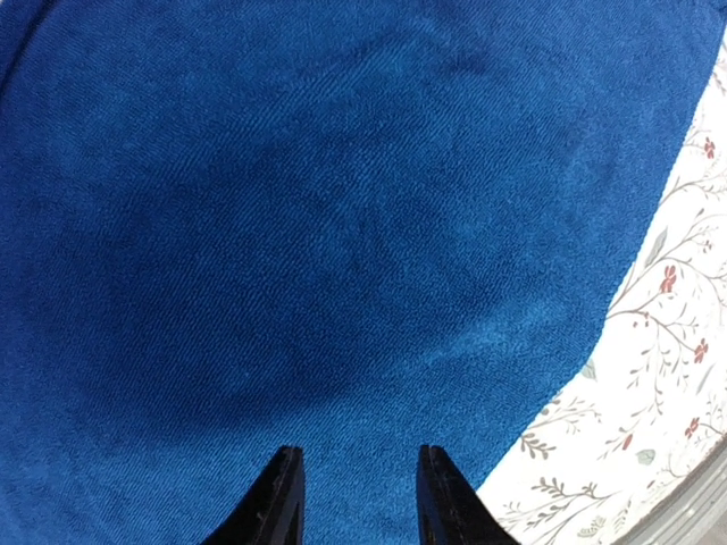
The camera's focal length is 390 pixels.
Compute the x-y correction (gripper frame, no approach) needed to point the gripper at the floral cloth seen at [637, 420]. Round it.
Go 15 centimeters right and 6 centimeters down.
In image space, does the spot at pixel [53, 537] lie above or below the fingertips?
The spot at pixel [53, 537] appears below the fingertips in the frame.
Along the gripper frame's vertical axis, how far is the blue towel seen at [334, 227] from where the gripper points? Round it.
It's 5 centimeters up.
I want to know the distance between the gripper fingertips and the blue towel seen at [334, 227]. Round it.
7 centimeters.
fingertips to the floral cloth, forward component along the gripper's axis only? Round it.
Estimated 5 centimeters.
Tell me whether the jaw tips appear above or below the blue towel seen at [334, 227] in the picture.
In the picture, the jaw tips are below the blue towel seen at [334, 227].
